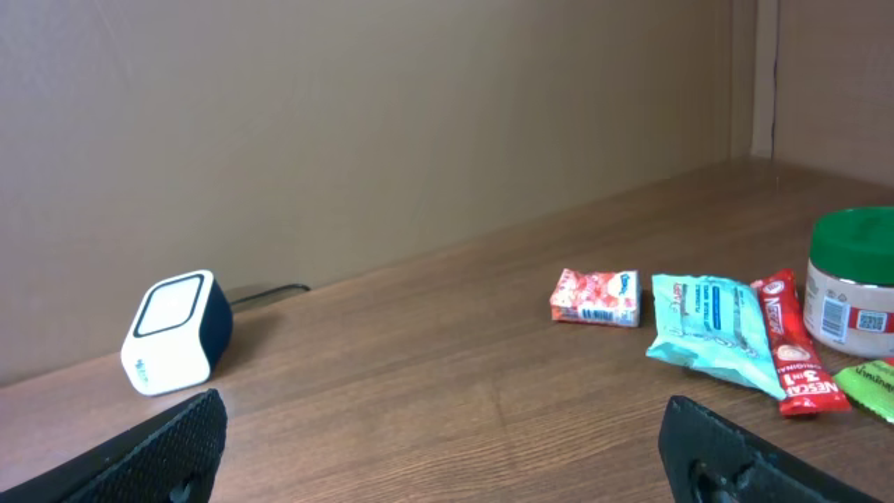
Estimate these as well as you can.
How far off is the green packet @ (863,382) from the hand's fingertips? -> 330 millimeters.
The red packet @ (815,396) on the left side of the tool? Answer yes or no. -> No.
How far ahead of the fingertips, in the direction they point, is the red packet @ (815,396)? -> 147 millimeters.
